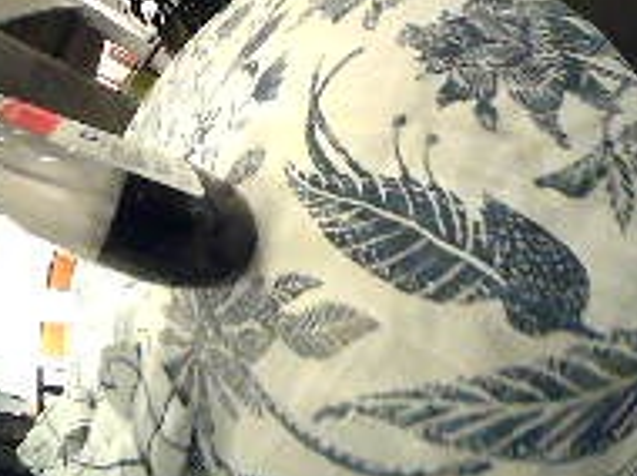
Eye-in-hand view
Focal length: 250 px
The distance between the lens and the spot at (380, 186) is 81 millimetres.
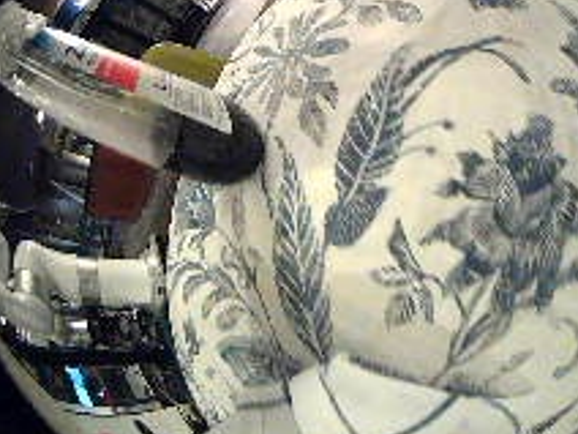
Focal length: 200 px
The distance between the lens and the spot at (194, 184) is 193 millimetres.
